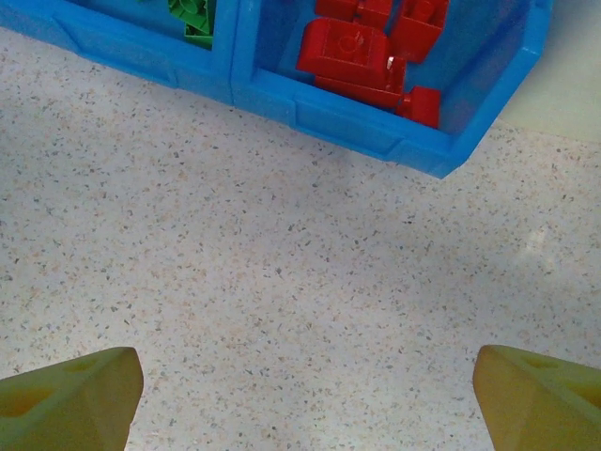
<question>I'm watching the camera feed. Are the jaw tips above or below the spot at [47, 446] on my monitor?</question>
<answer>The jaw tips appear above the spot at [47, 446] in the 2D image.</answer>
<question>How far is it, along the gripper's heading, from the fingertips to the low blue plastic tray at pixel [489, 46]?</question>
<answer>About 17.2 cm along the axis.</answer>
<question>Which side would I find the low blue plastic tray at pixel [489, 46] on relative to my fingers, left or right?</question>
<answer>From what I can see, right.</answer>
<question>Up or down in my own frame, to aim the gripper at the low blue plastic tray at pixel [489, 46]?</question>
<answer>Move the gripper up.</answer>
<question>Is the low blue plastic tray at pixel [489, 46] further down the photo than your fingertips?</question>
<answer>No.</answer>
